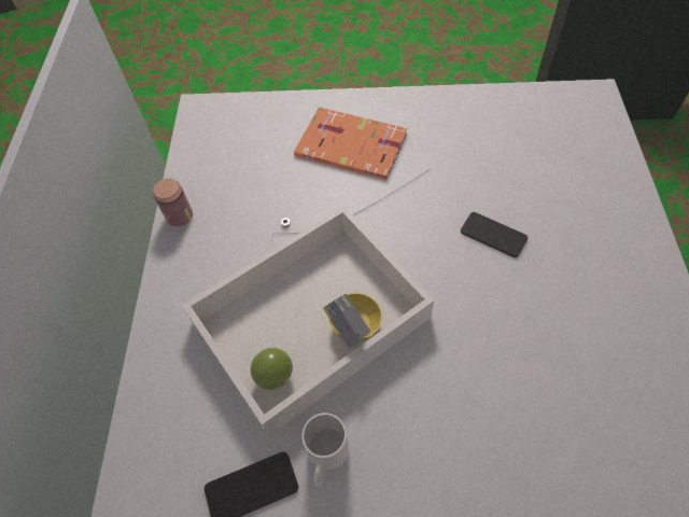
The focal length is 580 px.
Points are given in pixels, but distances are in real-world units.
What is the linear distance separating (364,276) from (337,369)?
0.847 feet

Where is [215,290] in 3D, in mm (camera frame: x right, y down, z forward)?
(-259, 64, 1166)

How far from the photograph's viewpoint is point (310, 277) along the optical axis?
4.119 ft

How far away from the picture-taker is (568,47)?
207.1 cm

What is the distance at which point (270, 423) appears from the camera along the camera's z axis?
1.04 metres

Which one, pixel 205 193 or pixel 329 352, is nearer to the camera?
pixel 329 352

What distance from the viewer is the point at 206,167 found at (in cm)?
144.7

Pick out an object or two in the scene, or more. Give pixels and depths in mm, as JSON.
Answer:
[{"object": "mug", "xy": [325, 442], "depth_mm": 1062}, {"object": "jar", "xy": [172, 201], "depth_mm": 1278}, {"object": "book", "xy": [351, 142], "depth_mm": 1447}, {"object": "phone", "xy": [494, 234], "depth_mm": 1286}]

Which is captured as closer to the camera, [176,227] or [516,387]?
[516,387]

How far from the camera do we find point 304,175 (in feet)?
4.65

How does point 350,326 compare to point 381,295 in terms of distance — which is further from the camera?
point 381,295

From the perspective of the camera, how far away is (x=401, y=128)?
146.5 cm

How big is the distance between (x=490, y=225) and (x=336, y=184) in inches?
14.92

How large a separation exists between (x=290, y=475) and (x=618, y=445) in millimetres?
598

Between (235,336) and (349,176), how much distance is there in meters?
0.48

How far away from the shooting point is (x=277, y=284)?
1.25 metres

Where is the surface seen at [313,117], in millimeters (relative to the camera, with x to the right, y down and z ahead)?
(-80, -366, 1500)

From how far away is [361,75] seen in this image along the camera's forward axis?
2.60 m
